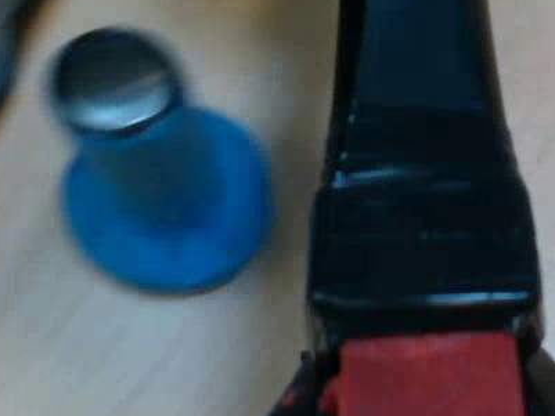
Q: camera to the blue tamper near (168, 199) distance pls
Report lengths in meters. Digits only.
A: 0.182
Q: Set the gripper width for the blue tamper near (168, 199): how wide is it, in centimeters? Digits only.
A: 4.8
